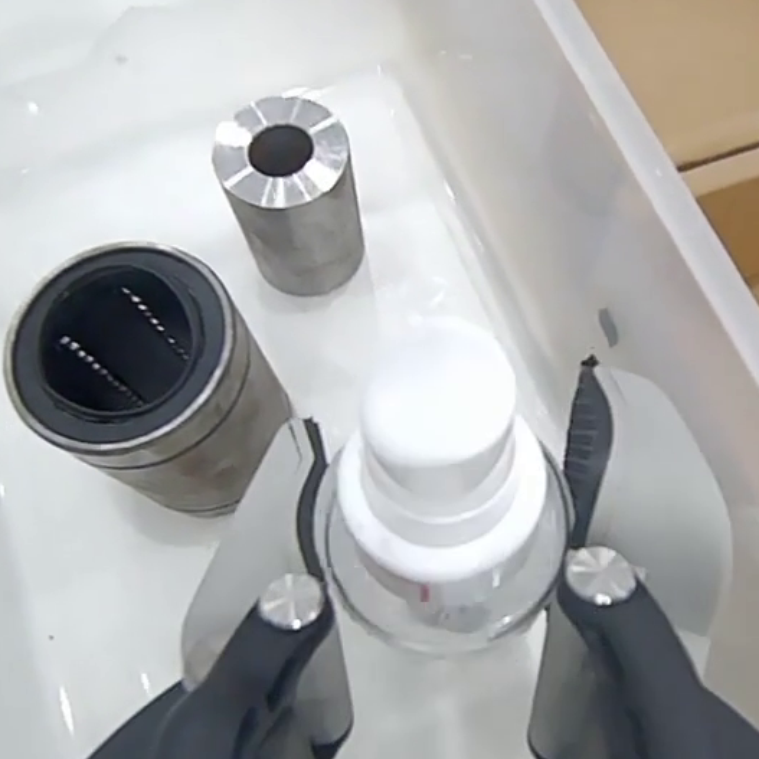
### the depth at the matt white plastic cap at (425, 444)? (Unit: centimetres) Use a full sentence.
Seen from the camera, the matt white plastic cap at (425, 444) lies at a depth of 8.0 centimetres.

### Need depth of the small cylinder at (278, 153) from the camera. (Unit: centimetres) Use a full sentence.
The camera is separated from the small cylinder at (278, 153) by 19.2 centimetres.

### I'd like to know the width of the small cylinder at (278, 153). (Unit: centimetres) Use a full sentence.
The width of the small cylinder at (278, 153) is 3.5 centimetres.

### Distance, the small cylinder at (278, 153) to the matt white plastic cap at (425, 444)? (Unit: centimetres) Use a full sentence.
The distance from the small cylinder at (278, 153) to the matt white plastic cap at (425, 444) is 14.6 centimetres.

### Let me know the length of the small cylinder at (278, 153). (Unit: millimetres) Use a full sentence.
In real life, the small cylinder at (278, 153) is about 58 millimetres long.

